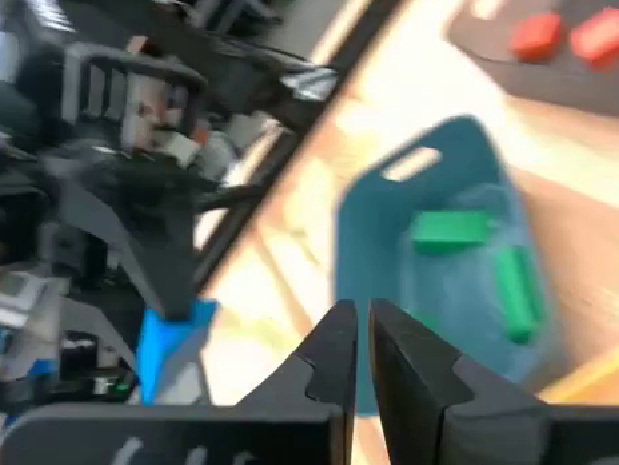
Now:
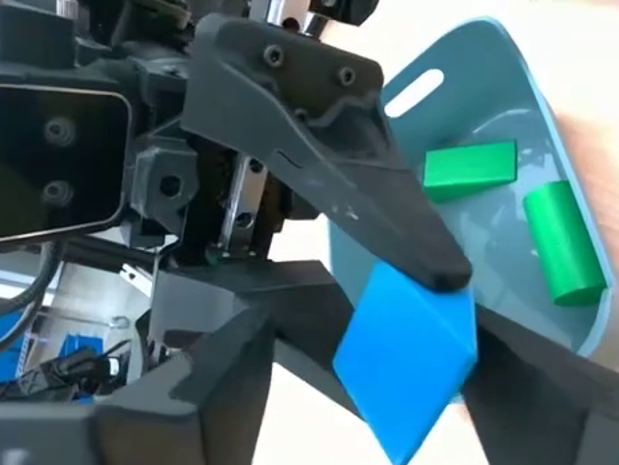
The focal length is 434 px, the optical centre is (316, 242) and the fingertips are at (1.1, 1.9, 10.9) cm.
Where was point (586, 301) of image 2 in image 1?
[530, 339]
